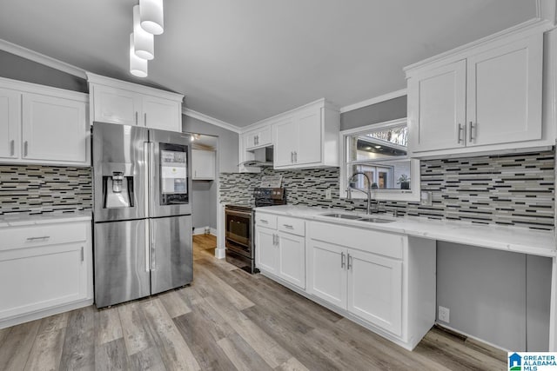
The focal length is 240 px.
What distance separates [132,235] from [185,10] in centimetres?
215

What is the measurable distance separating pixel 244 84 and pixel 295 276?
2244 mm

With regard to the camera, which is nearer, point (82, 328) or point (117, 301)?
point (82, 328)

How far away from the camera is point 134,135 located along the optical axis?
2.55 m

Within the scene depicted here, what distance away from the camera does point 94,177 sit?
2.36 m

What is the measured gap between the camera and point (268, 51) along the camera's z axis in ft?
6.88

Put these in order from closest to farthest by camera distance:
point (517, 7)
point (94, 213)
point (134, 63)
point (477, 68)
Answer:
point (517, 7) → point (477, 68) → point (134, 63) → point (94, 213)

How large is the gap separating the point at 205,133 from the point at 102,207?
186cm

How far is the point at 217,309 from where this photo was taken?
93.6 inches

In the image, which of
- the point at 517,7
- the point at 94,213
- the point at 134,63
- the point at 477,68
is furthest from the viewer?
the point at 94,213

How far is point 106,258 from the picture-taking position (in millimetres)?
2430

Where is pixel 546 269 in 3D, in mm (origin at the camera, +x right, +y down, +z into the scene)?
(1746, 551, 1569)

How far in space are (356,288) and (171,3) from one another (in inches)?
104

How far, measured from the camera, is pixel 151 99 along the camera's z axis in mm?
2893

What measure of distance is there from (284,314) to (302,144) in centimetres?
191

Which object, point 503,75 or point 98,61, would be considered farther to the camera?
point 98,61

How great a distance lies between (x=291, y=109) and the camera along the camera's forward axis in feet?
10.4

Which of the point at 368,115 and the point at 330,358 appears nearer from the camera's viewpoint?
the point at 330,358

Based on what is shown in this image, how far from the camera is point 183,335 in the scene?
1.97m

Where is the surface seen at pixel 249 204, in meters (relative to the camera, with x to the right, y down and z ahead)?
(-0.52, 0.34, 4.33)

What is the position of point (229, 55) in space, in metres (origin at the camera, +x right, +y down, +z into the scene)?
(-0.46, -1.21, 2.23)

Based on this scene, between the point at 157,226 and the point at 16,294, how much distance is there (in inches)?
48.6

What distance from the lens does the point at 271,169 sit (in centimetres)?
413
